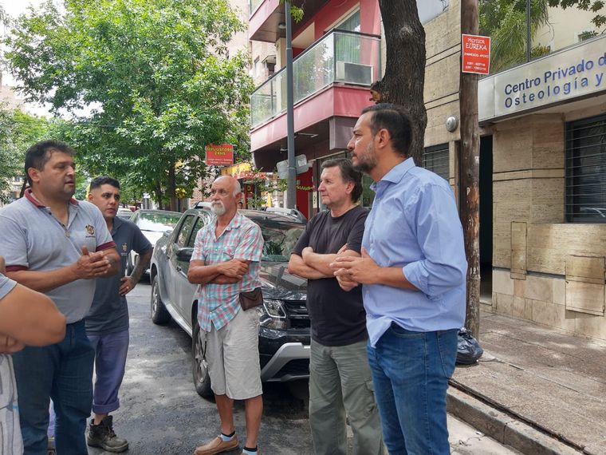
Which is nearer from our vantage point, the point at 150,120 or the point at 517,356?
the point at 517,356

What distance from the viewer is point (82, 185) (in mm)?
58125

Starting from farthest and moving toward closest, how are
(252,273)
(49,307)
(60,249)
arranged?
1. (252,273)
2. (60,249)
3. (49,307)

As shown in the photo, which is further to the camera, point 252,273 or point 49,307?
point 252,273

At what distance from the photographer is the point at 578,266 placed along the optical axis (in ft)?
20.4

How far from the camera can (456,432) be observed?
12.7 ft

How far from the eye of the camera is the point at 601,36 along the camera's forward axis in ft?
18.4

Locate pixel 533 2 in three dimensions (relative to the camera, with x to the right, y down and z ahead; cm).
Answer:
(337, -328, 700)

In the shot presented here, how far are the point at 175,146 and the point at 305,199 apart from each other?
482 centimetres

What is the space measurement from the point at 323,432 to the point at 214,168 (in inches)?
716

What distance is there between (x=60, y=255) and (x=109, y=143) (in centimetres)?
1641

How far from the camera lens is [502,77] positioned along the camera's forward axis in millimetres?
6965

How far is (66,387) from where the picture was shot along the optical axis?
2717 millimetres

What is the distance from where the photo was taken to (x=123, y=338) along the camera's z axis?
367cm

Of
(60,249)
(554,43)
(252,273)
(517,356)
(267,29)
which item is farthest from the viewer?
(267,29)

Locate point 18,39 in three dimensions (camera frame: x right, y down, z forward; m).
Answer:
(-10.26, -6.78, 17.28)

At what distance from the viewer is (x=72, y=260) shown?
2.69 m

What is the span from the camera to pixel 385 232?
205 cm

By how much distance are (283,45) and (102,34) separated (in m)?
6.40

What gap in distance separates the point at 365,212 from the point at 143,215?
9855 mm

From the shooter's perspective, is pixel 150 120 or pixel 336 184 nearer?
pixel 336 184

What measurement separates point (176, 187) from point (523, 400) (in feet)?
57.3

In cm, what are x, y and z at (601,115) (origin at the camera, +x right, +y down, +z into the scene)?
(386, -145, 620)
